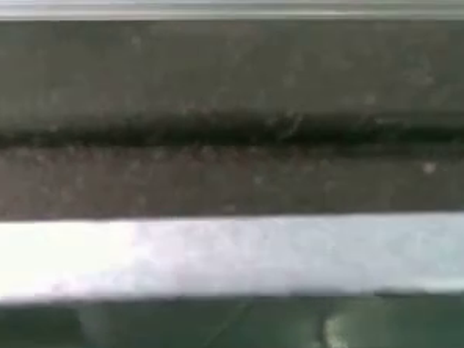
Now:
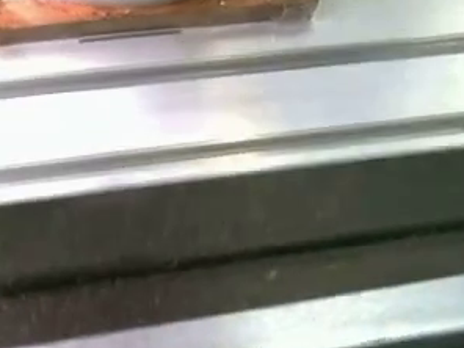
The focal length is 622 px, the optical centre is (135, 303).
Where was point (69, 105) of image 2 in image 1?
hidden
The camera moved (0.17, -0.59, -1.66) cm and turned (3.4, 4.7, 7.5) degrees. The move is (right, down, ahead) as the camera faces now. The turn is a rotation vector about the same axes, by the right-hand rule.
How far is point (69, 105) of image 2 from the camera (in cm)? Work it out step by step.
In image 1: hidden, so can't triangulate
Estimated depth: about 25.3 cm
